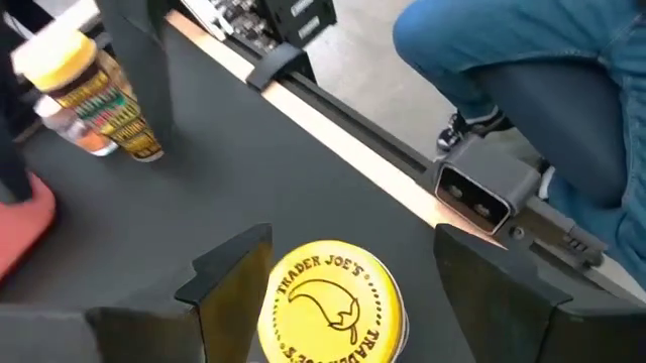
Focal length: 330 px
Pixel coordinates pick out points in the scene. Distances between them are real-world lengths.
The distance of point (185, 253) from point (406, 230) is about 6.6 in.
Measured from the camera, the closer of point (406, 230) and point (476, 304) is point (476, 304).
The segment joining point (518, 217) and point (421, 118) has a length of 41.8 in.
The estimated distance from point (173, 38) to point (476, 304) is 16.5 in.
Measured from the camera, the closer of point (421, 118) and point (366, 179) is point (366, 179).
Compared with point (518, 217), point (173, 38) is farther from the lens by 8.0 in.
